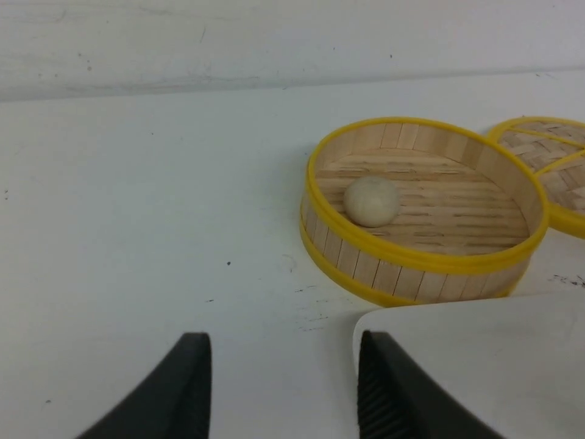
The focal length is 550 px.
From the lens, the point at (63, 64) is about 68.8 cm away.
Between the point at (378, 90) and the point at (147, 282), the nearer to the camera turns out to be the point at (147, 282).
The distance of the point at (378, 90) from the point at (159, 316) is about 48.6 cm.
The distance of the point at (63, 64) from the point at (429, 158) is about 46.4 cm.
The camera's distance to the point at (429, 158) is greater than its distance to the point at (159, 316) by 16.3 cm.
